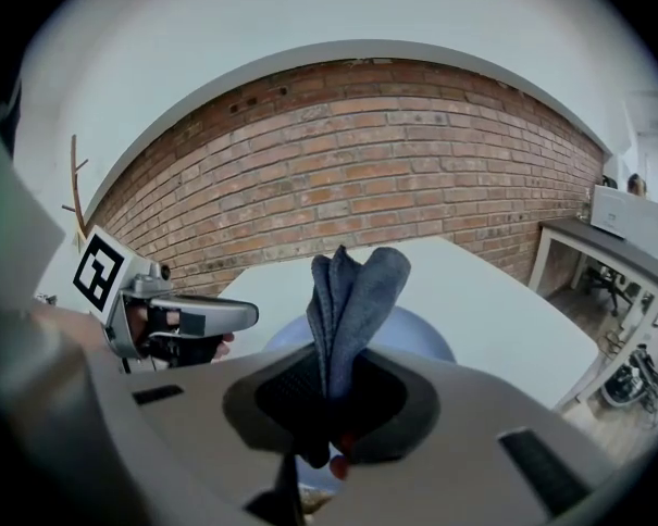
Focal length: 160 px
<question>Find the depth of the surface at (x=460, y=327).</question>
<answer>It's about 21.5 cm away.</answer>
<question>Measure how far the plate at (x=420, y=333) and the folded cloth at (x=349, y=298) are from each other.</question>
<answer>Somewhere around 17.3 cm.</answer>
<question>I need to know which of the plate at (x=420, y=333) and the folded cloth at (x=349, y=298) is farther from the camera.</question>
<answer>Looks like the plate.</answer>
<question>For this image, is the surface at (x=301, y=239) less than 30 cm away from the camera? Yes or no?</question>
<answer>no</answer>
